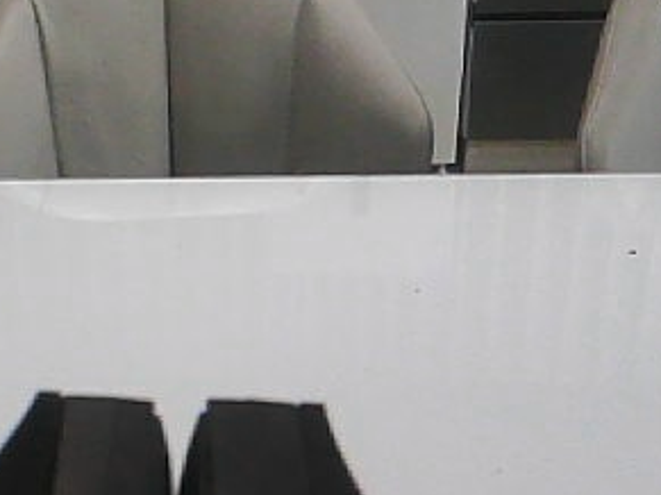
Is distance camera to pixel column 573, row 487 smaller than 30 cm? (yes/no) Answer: no
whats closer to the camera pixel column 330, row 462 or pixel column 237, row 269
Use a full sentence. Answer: Between pixel column 330, row 462 and pixel column 237, row 269, the lens is nearest to pixel column 330, row 462.
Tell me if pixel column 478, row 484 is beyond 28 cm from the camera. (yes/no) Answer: yes
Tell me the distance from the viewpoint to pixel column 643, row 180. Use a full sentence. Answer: Pixel column 643, row 180 is at a depth of 90.7 cm.
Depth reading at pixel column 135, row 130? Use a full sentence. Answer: Looking through the camera, pixel column 135, row 130 is about 113.8 cm away.
